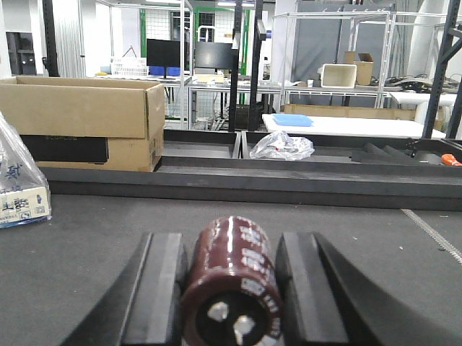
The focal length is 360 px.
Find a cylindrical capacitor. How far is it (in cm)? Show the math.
Pixel: (233, 289)
Edges: (187, 280), (275, 280)
Apparent span = 275 - 187 = 88 px
True span ≈ 2.4 cm
Distance = focal length × true span / apparent span = 360 × 2.4 / 88 = 9.8 cm
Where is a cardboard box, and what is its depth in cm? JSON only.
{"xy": [86, 120], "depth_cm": 91.5}
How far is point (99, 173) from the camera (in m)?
0.933
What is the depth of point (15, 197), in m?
0.779
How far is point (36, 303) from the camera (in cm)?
56.5
